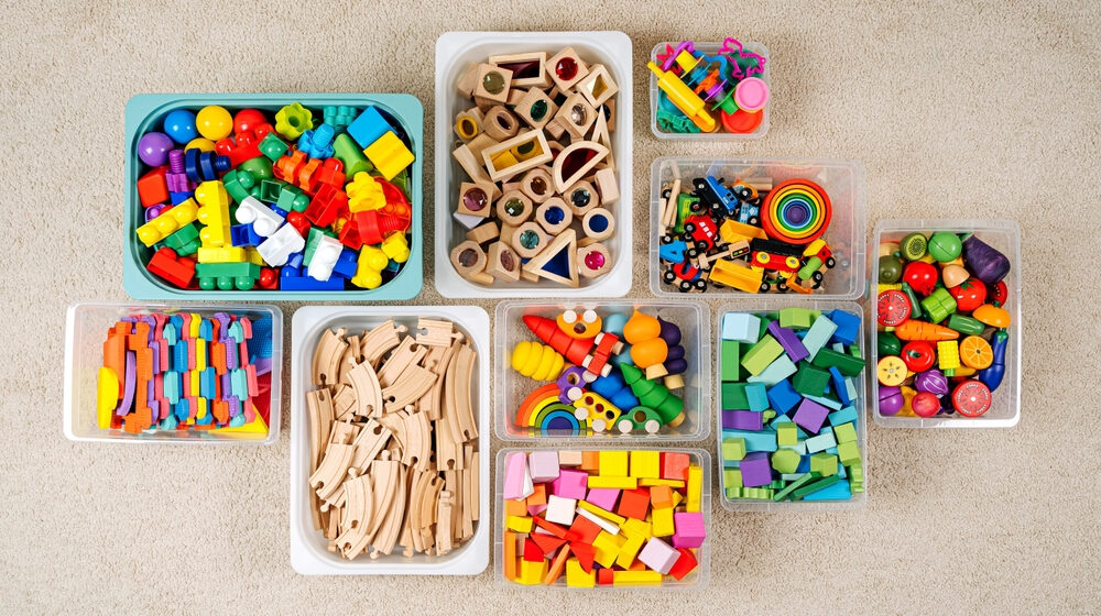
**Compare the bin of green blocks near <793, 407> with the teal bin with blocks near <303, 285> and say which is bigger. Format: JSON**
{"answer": "teal bin with blocks"}

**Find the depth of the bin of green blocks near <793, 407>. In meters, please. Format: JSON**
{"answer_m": 1.25}

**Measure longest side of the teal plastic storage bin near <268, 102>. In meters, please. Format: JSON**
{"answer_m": 0.43}

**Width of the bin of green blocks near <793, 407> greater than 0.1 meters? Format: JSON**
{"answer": true}

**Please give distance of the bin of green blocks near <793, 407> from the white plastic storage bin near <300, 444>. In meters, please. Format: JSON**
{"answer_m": 0.76}

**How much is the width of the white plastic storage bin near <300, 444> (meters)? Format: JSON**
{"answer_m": 0.31}

